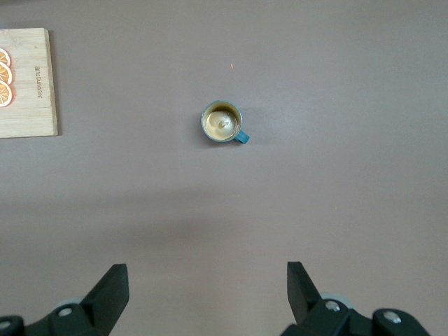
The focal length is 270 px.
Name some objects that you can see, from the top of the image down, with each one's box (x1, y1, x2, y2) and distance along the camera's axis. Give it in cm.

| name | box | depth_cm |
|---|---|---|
| wooden cutting board | [0, 28, 57, 138] | 61.2 |
| blue mug | [201, 100, 249, 144] | 62.2 |

